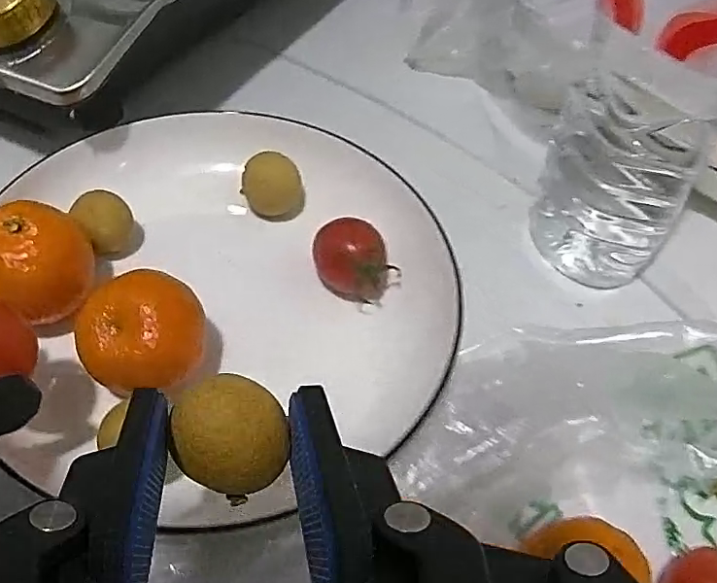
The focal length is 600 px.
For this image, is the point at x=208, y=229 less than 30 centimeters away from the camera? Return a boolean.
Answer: true
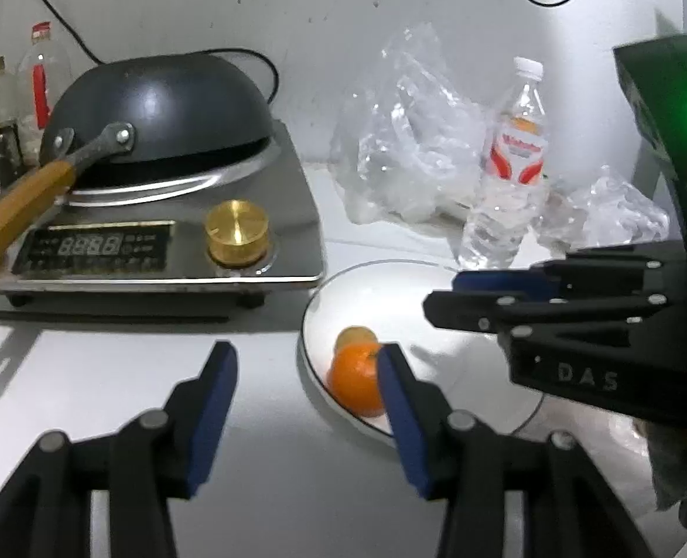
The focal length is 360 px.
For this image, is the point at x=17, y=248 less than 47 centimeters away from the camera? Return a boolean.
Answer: true
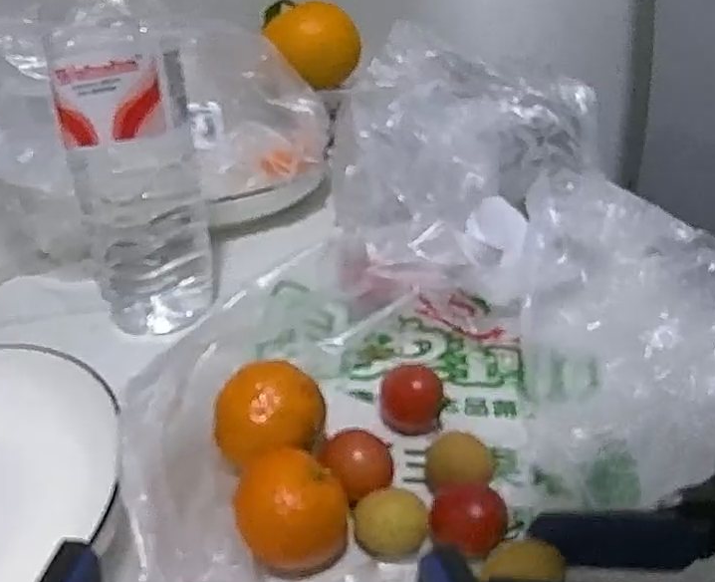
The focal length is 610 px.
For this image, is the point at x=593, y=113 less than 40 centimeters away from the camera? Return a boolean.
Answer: true
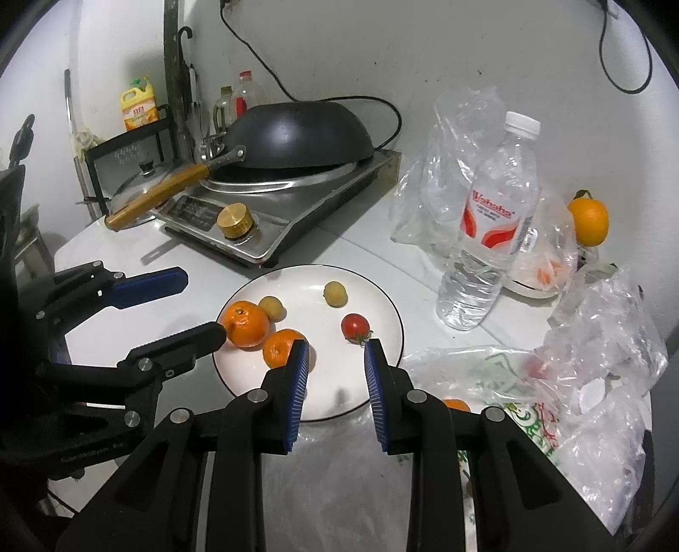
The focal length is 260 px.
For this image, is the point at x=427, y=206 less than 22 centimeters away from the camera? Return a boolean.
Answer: false
